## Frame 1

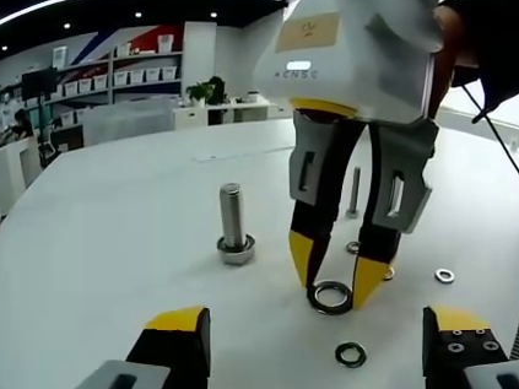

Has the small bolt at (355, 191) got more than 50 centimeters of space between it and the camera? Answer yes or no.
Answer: No
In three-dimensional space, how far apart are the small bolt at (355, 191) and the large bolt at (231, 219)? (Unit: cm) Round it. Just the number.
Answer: 15
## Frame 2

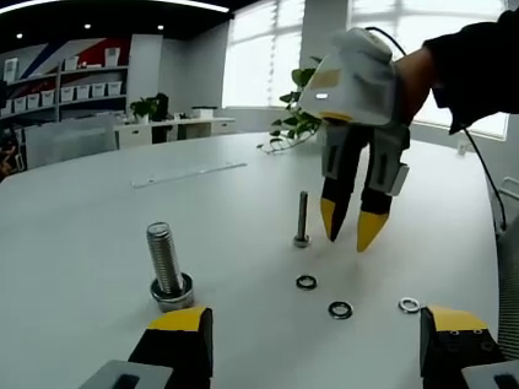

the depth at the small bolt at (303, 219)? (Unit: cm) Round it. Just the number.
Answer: 27
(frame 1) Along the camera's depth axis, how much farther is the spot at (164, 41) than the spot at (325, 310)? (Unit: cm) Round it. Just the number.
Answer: 426
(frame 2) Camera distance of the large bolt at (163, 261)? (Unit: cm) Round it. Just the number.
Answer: 17
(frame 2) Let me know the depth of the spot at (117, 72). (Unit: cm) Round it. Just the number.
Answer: 428
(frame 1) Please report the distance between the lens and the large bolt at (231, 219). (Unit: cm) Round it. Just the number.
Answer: 21
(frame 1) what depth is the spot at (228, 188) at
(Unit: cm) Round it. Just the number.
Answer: 21
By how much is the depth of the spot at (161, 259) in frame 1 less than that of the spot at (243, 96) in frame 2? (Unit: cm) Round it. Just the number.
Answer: 381
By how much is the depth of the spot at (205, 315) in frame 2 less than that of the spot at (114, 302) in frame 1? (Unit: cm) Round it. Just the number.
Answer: 7
